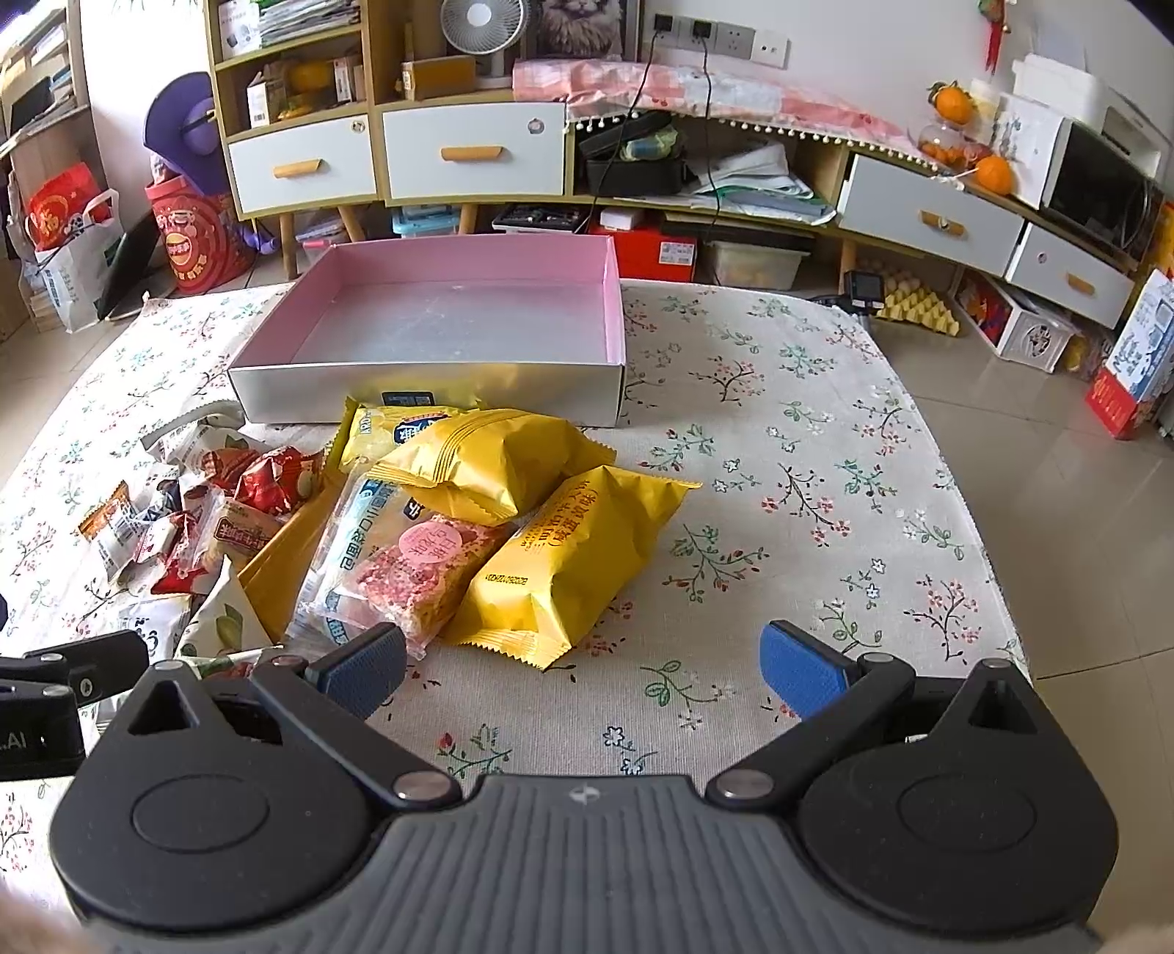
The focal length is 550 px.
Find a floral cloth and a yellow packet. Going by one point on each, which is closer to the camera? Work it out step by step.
Floral cloth: pixel (829, 518), depth ≈ 28.0 cm
Yellow packet: pixel (540, 594), depth ≈ 18.7 cm
Comparison: 18.7 < 28.0
Answer: yellow packet
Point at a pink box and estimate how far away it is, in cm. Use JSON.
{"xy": [450, 319], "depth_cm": 38.8}
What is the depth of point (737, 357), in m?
0.376
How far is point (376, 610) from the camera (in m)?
0.197
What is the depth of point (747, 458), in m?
0.307
